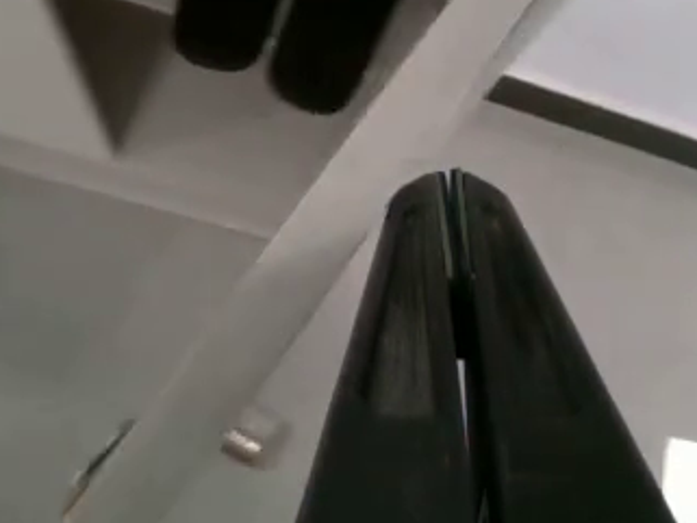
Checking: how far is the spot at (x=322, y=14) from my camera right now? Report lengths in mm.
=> 559mm.
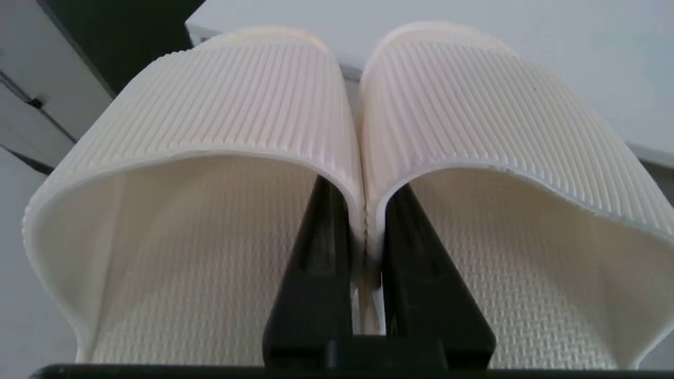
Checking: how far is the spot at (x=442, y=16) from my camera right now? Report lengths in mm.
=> 363mm.
